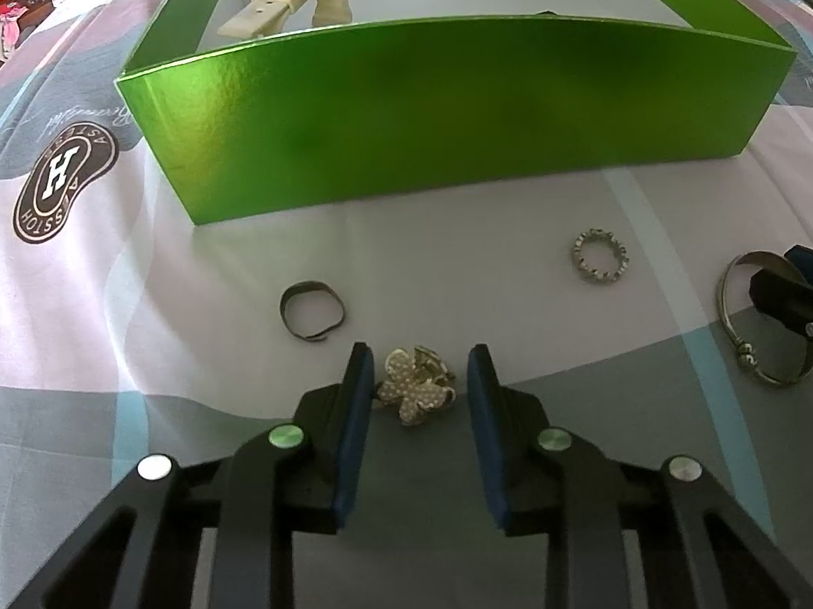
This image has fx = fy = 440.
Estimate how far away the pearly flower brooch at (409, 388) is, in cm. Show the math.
Actual size ≈ 2.0 cm
Endpoints: (391, 407), (441, 357)
Size in pixels = √((441 − 391)² + (407 − 357)²) = 71 px
Distance = focal length × actual size ÷ size in pixels = 440 × 2.0 ÷ 71 = 12.4 cm
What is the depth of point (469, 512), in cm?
10.5
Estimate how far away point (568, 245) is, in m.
0.157
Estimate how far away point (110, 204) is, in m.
0.163
